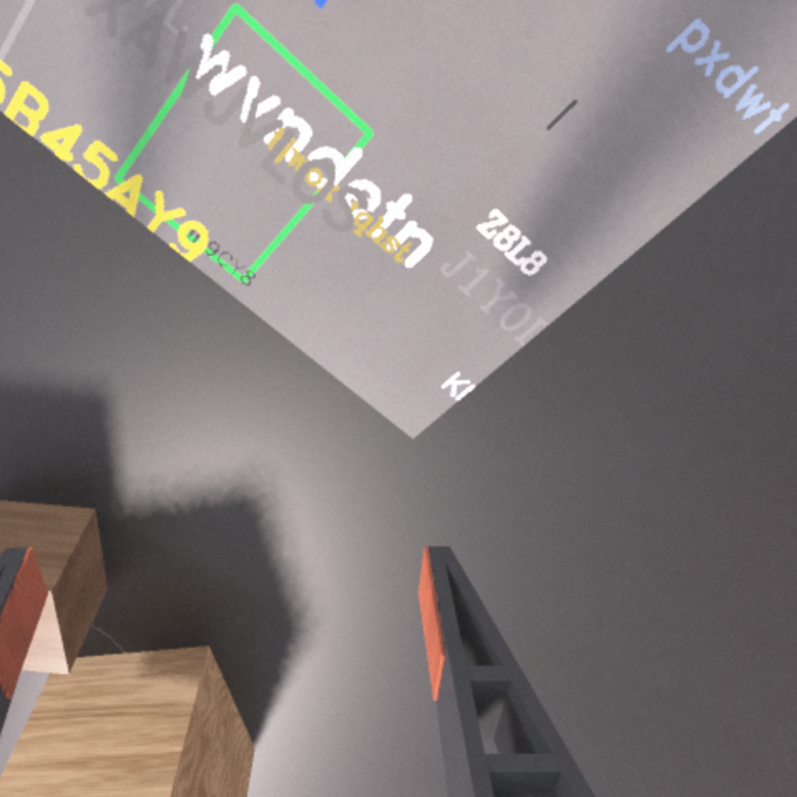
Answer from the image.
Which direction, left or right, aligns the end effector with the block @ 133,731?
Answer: left
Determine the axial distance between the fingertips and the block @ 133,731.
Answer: approx. 0.016 m
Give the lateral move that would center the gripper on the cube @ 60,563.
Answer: left 0.049 m
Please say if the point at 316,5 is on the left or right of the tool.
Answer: right
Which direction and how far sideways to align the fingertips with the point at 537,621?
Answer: right 0.083 m
